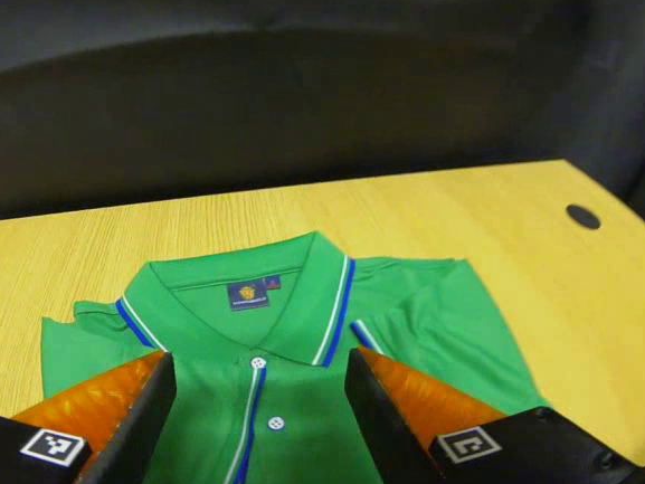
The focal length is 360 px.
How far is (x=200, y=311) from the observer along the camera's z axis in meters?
0.223

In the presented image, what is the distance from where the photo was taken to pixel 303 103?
0.306m

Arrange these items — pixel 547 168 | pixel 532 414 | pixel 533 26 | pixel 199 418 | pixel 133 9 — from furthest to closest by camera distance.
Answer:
pixel 547 168
pixel 533 26
pixel 133 9
pixel 199 418
pixel 532 414

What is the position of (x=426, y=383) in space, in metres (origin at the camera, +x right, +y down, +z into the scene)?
(0.040, 0.059, 0.119)

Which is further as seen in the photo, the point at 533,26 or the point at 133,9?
the point at 533,26

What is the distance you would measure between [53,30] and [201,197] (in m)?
0.233

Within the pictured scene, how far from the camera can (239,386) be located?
18.4 cm

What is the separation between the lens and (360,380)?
0.131 m

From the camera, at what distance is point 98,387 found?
0.322 feet

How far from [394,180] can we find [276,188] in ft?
0.415

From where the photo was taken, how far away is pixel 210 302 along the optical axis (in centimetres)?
23.0

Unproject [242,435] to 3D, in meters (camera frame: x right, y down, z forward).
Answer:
(-0.037, 0.116, 0.159)

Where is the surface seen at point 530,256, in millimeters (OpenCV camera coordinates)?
(184, 18, 278)

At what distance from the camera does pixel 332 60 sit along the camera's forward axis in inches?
11.06

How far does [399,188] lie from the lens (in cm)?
36.3

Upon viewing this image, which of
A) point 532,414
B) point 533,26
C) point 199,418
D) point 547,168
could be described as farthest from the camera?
point 547,168

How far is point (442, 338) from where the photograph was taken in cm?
20.3

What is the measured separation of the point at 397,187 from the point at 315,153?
0.093 meters

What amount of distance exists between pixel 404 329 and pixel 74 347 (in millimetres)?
210

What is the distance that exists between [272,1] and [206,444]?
0.348 m

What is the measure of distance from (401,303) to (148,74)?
0.927ft

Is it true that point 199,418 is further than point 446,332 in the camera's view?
No
